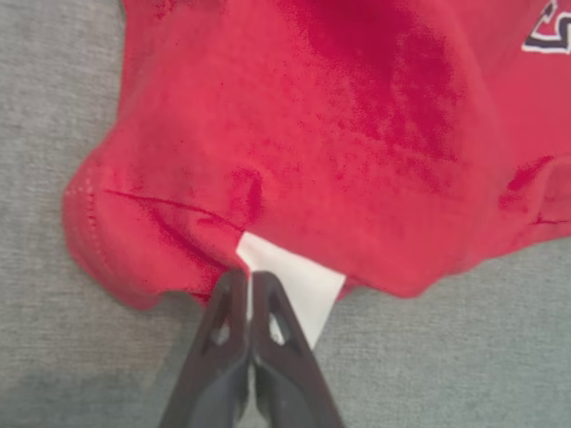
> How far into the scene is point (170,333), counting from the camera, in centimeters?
12.2
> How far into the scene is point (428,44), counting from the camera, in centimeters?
12.6
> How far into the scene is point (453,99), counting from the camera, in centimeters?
12.5
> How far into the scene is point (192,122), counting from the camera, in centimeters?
11.9
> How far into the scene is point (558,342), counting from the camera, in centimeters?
18.3
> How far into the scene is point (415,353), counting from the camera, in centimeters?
15.4
